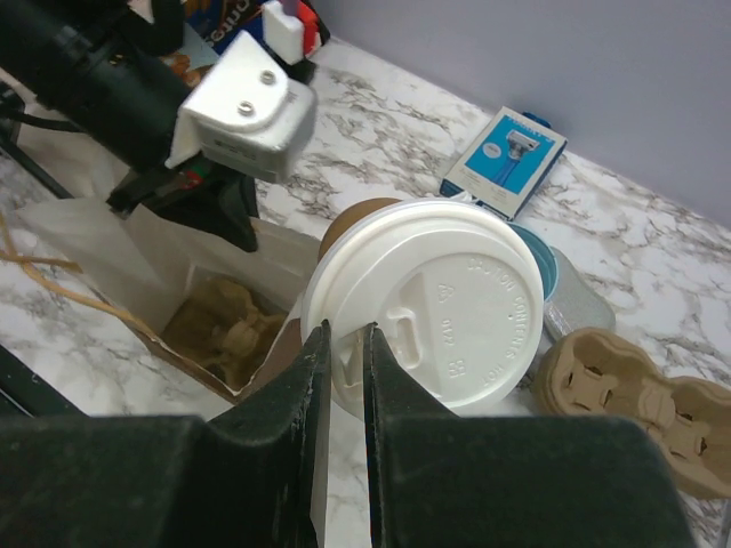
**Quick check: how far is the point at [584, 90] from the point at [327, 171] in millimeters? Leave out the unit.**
393

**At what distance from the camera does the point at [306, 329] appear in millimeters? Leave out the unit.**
150

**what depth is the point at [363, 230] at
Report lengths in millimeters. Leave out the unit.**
142

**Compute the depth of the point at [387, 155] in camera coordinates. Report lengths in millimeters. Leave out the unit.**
698

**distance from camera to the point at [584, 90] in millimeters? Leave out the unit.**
644

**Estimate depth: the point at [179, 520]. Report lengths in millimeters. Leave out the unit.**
37

